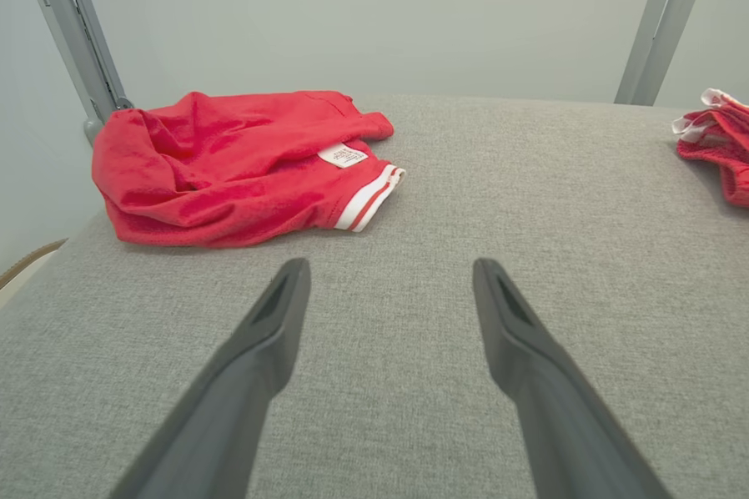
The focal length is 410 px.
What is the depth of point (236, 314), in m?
0.22
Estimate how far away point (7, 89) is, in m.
0.55
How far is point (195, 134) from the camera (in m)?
0.31
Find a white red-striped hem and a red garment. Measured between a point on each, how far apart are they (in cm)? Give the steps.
White red-striped hem: pixel (373, 194), depth ≈ 26.3 cm
Red garment: pixel (213, 177), depth ≈ 28.7 cm
Difference across the image ≈ 11.4 cm
Depth difference = 28.7 - 26.3 = 2.4 cm
Total distance = √(difference across the image² + depth difference²) = √(11.4² + 2.4²) = 11.6 cm
